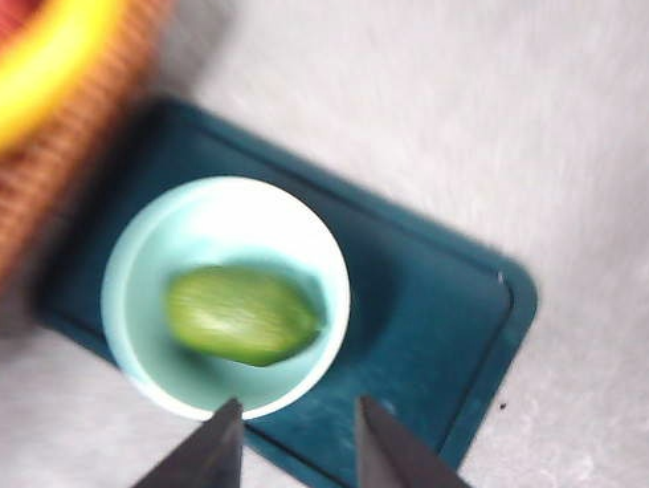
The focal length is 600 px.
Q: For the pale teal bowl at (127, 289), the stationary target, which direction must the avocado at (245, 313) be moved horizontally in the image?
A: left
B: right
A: A
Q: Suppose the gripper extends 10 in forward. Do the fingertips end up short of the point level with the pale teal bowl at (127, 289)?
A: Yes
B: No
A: B
